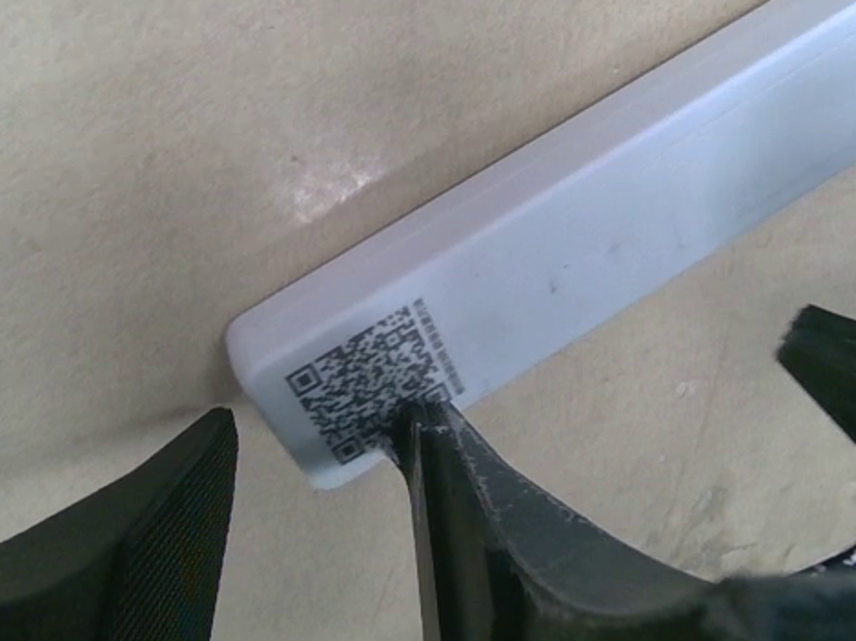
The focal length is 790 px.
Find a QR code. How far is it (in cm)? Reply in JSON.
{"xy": [387, 368], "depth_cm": 14.4}
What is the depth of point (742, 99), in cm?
14.8
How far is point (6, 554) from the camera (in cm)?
7.9
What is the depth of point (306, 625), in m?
0.19
